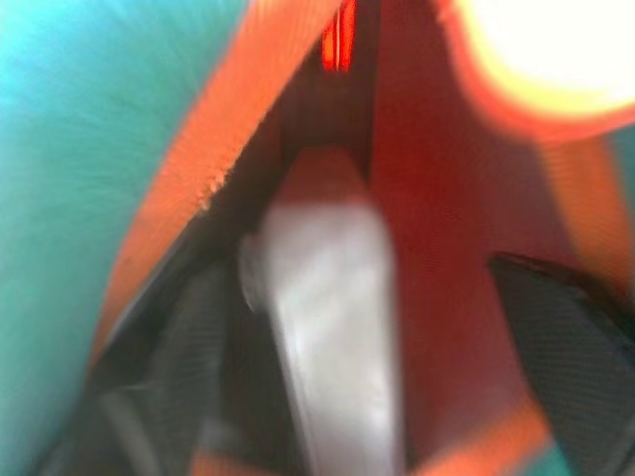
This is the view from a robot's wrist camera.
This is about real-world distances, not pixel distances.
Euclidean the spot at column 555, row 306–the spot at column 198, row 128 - 7 cm.
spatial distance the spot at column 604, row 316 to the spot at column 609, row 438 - 2 cm.
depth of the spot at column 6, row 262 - 5 cm.
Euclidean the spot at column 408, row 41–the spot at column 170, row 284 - 10 cm.
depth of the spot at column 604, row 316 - 7 cm.
